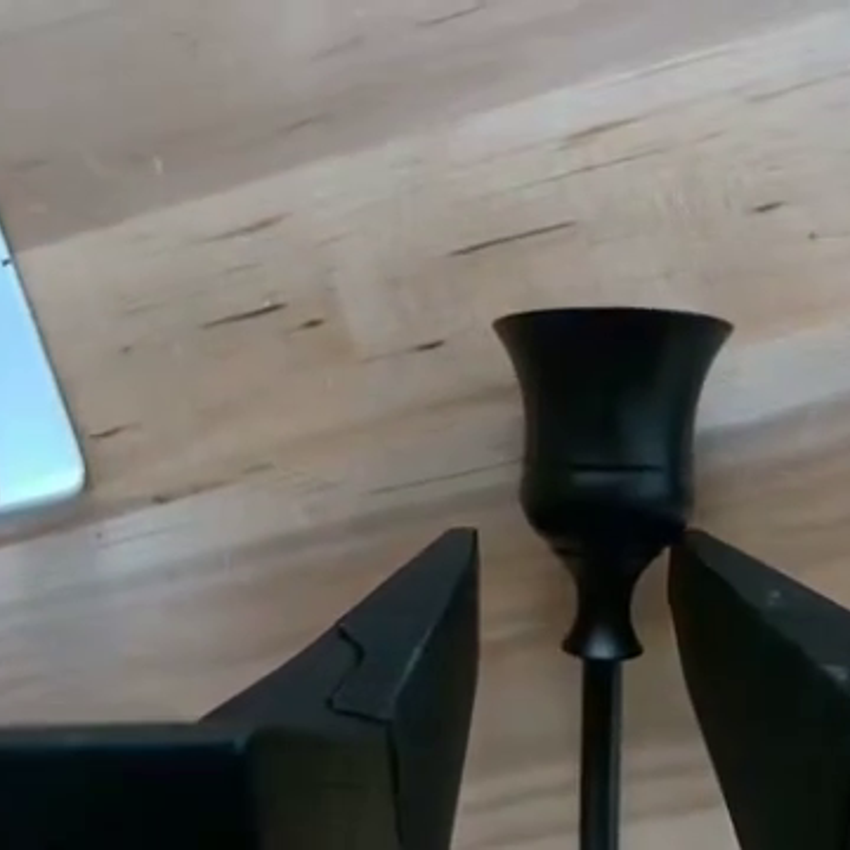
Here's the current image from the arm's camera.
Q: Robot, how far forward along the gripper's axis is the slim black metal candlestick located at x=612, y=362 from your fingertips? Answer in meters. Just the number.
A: 0.006
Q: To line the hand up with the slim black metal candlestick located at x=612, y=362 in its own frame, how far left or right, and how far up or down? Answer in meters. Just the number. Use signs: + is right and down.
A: [0.003, -0.027]
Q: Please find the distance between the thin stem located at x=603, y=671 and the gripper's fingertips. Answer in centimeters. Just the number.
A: 1.7
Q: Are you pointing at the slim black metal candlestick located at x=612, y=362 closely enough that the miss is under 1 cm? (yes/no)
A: No
